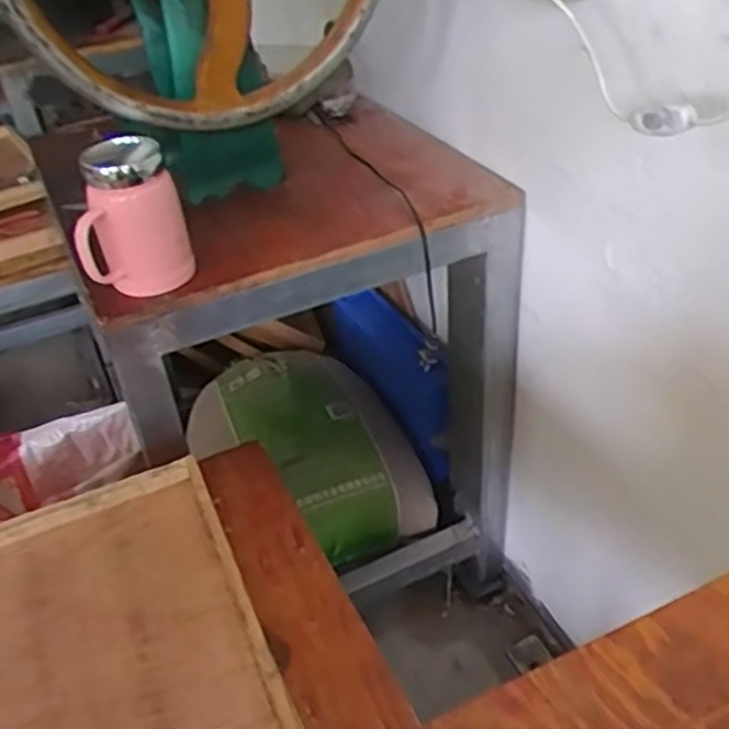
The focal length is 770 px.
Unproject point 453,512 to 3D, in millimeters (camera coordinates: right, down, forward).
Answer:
(147, 243, 1267)

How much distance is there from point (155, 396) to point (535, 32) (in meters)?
0.545

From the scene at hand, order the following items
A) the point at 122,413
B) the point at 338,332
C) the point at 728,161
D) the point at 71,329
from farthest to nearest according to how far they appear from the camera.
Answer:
the point at 71,329
the point at 338,332
the point at 122,413
the point at 728,161

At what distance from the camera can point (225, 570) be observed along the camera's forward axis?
67.6cm

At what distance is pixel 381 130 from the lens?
3.490ft

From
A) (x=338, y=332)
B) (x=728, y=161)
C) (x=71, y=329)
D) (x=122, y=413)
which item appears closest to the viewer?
(x=728, y=161)

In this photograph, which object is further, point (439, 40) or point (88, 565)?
point (439, 40)

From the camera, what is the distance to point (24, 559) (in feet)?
2.358

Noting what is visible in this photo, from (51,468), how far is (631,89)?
837mm

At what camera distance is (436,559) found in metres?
1.226

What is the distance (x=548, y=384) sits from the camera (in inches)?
41.31

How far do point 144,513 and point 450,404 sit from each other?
0.528 m

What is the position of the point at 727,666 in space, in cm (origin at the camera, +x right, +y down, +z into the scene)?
(19.3, 16.1, 41.0)

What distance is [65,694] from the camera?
0.605 meters

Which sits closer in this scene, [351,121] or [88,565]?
[88,565]

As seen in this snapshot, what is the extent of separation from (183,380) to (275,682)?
97.4 centimetres

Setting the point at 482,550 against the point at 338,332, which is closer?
the point at 482,550

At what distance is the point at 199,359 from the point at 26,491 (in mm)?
517

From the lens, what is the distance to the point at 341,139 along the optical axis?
1072 millimetres

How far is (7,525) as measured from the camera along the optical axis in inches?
28.79

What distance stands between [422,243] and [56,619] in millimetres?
529

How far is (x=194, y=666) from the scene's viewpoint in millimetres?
616

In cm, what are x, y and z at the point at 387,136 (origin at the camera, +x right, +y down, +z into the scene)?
(3.0, -30.7, 103.6)
